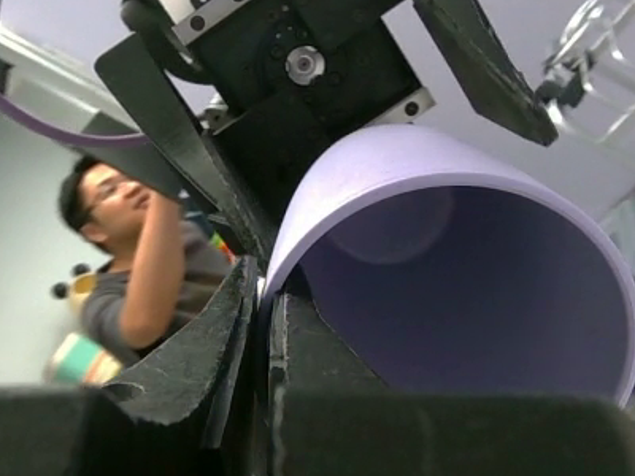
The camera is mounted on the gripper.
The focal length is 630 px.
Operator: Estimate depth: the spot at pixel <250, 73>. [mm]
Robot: approximately 253 millimeters
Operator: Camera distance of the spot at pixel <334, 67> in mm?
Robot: approximately 256 millimeters
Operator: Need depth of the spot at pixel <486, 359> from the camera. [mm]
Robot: approximately 172 millimeters
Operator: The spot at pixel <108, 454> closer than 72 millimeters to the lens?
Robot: yes
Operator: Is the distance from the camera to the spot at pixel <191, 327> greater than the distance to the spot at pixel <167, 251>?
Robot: no
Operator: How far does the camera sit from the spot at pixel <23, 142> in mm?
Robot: approximately 3240 millimeters
